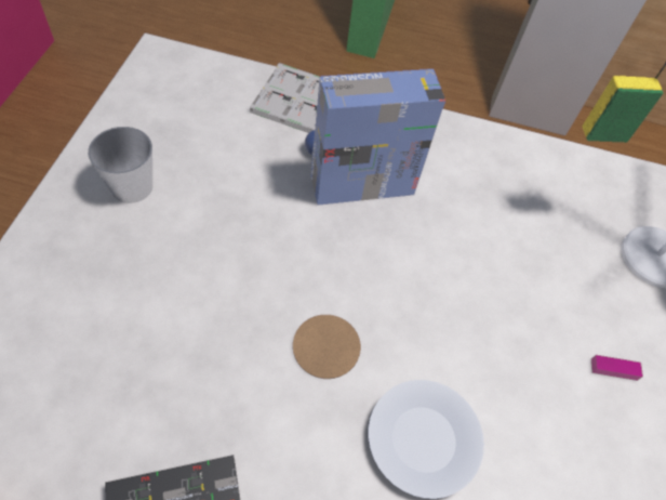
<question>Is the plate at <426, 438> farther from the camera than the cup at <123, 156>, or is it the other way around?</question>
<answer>cup</answer>
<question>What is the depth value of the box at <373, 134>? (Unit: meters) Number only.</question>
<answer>0.821</answer>
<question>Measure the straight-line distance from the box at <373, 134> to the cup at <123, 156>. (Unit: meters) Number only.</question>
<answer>0.385</answer>
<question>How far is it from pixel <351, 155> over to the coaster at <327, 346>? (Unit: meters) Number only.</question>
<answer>0.271</answer>
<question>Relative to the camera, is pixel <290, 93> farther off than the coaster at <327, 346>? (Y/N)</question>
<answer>Y.</answer>
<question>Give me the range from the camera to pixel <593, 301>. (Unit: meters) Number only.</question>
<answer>0.888</answer>
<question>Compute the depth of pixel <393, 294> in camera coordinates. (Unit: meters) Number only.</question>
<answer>0.864</answer>
